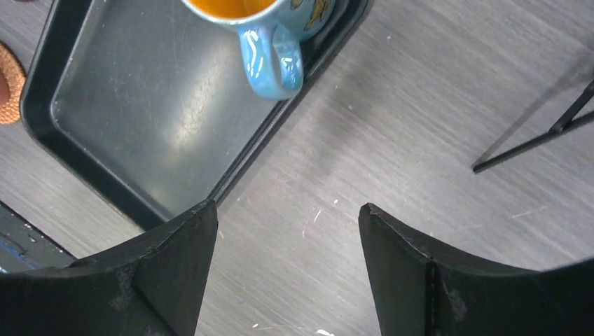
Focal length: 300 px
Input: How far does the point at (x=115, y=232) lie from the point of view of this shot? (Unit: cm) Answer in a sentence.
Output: In this image, the depth of the point at (x=115, y=232) is roughly 38.1 cm.
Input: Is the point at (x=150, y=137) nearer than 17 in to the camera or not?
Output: yes
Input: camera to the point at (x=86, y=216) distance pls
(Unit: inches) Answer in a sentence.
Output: Looking through the camera, the point at (x=86, y=216) is about 15.2 in away.
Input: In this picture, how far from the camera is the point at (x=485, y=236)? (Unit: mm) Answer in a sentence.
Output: The point at (x=485, y=236) has a depth from the camera of 273 mm.
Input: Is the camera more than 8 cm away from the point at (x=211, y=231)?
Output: yes
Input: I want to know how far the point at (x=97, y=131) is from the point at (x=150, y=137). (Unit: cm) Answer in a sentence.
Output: The real-world distance between the point at (x=97, y=131) and the point at (x=150, y=137) is approximately 7.2 cm.
